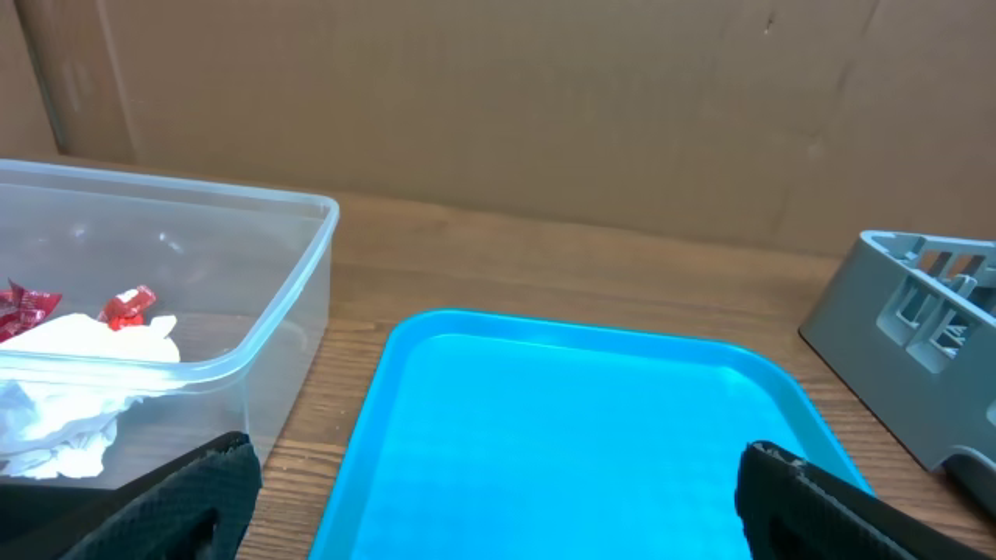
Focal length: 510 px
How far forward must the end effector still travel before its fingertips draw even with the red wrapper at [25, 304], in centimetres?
around 20.4cm
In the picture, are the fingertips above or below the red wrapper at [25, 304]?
below
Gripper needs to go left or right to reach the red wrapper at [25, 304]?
left
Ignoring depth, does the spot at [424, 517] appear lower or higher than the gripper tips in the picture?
lower
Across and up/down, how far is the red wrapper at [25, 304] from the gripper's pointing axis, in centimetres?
left 29.7cm and down 7.9cm
